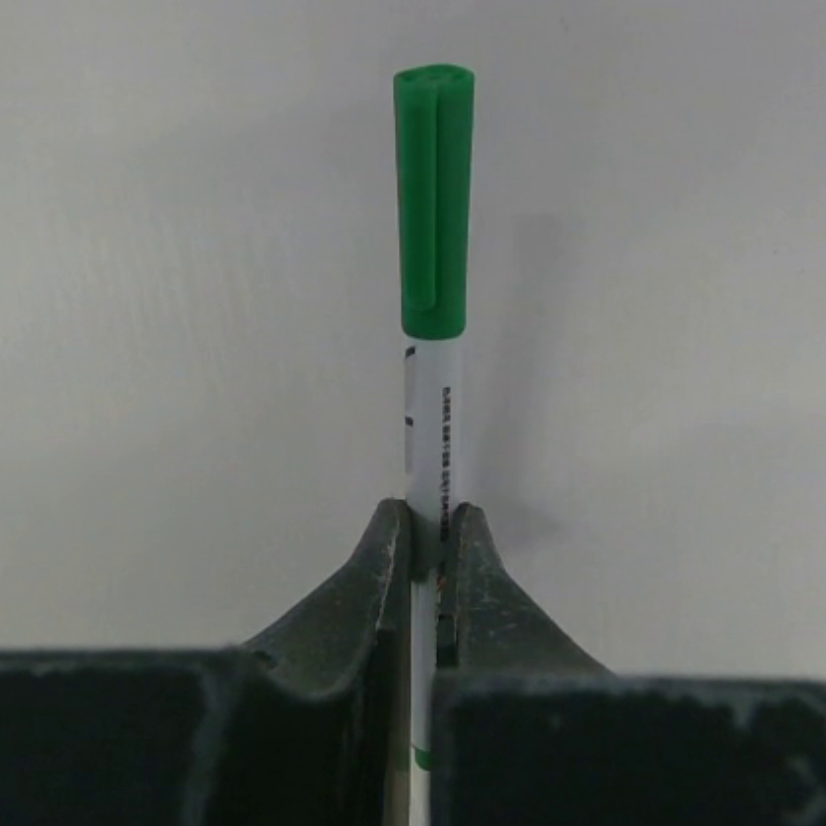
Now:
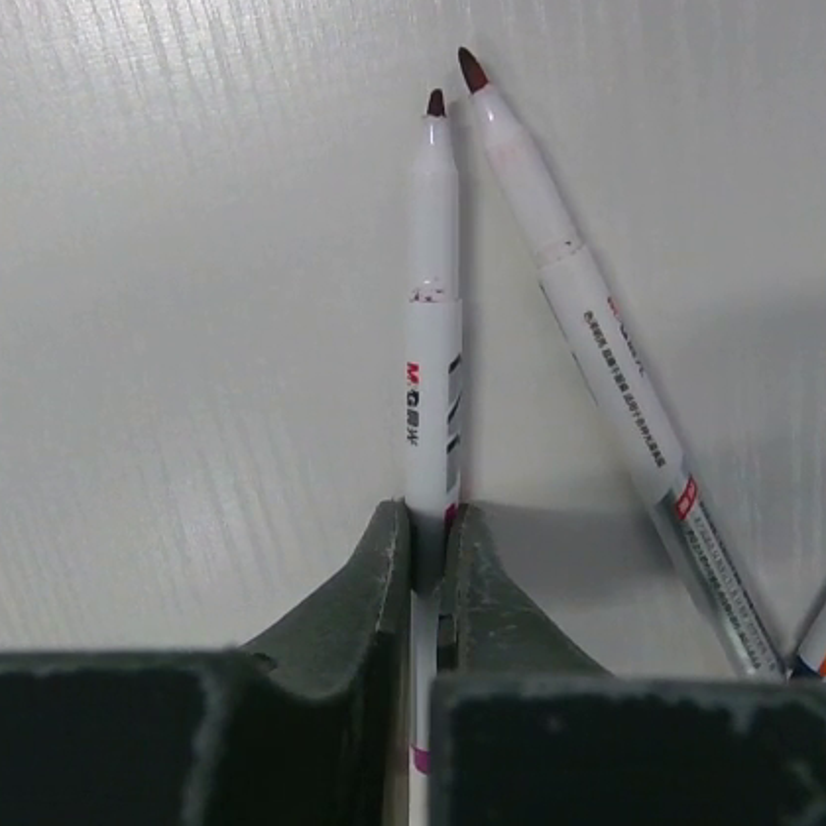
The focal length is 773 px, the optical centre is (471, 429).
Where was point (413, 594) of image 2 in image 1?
on the gripper
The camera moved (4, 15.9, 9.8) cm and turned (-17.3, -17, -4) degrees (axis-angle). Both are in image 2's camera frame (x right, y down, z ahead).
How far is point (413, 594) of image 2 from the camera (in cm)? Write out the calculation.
Same point in image 1: it moves with the camera, so can't triangulate
Depth ≈ 9.7 cm
